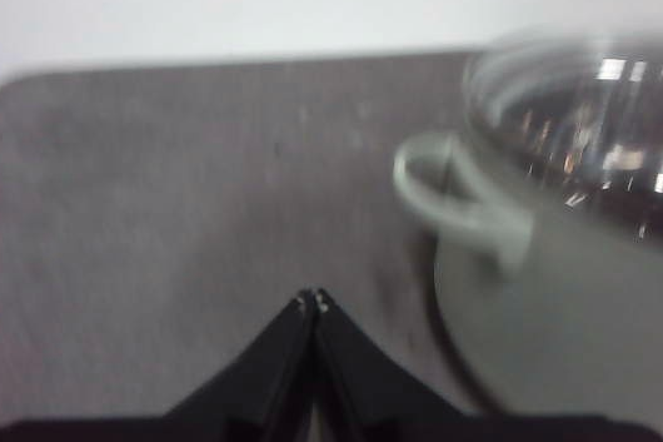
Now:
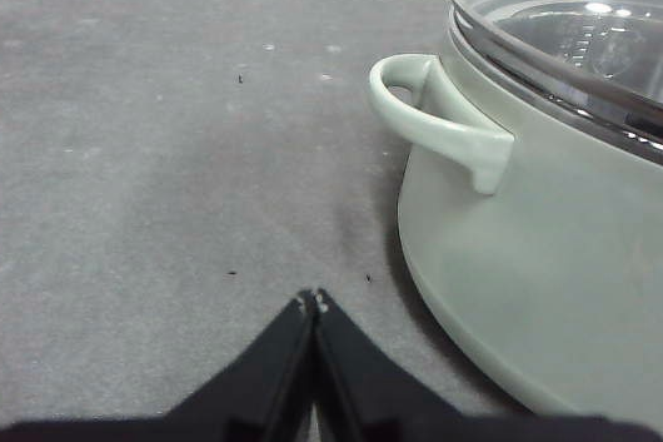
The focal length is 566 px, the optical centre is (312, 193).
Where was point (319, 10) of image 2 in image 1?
[348, 77]
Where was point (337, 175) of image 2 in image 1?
[374, 237]
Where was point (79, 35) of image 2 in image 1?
[127, 120]
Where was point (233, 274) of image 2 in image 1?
hidden
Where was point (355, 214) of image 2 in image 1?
[394, 274]
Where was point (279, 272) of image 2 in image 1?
hidden
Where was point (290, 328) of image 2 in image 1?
on the gripper
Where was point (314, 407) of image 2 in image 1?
on the gripper
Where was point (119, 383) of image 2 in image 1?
out of view
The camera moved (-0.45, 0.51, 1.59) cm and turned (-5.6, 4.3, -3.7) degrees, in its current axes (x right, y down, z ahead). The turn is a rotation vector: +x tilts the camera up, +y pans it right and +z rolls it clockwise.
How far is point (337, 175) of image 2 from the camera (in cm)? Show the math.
Match in image 1: (374, 237)
Lens distortion: small
With the camera's turn undone = (374, 237) rotated by (5.6, -4.3, 3.7) degrees = (330, 184)
Disparity in y = 184 - 175 = 9 px, too small to triangulate
Depth by eye ~ 38.9 cm
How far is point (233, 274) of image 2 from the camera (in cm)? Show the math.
Match in image 1: hidden, so can't triangulate
Depth by eye ~ 30.4 cm
